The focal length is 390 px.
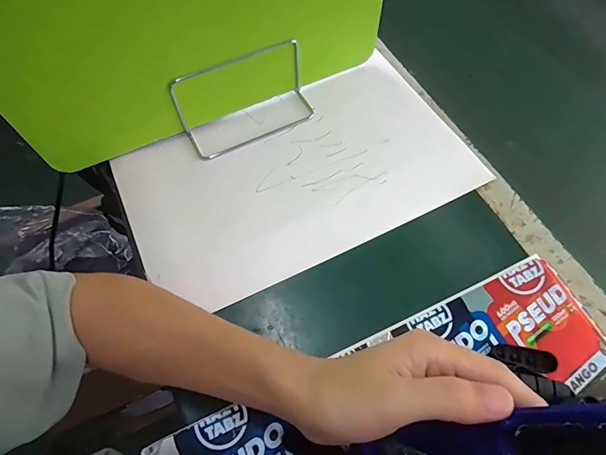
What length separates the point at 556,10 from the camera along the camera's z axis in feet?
2.02

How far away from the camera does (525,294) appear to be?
0.35 meters

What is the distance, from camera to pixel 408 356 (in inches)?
8.62

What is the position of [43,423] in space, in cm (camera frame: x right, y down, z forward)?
(-20.3, 15.3, 30.4)

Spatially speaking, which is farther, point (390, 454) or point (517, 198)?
point (517, 198)

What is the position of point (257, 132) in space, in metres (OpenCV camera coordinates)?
(-0.053, -0.111, 0.458)

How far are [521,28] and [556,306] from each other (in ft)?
1.59

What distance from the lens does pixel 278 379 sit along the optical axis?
243mm

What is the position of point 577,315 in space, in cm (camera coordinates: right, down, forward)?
(23.7, 7.6, 33.6)

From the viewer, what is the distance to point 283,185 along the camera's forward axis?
16.68 inches

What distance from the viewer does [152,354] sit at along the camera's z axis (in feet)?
0.91

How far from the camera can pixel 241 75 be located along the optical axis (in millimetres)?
427

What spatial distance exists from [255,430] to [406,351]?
0.15 metres

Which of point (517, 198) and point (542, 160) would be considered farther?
point (542, 160)

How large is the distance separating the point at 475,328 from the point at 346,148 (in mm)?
232

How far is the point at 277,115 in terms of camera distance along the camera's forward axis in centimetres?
47.2

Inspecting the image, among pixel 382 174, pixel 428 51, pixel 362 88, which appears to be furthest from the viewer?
pixel 428 51

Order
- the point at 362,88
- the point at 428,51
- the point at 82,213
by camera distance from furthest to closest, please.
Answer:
the point at 82,213
the point at 428,51
the point at 362,88

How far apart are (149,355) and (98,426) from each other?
0.65m

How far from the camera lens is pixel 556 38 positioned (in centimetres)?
61.3

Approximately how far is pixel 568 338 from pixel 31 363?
415 mm

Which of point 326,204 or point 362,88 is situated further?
point 362,88

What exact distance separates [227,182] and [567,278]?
351mm
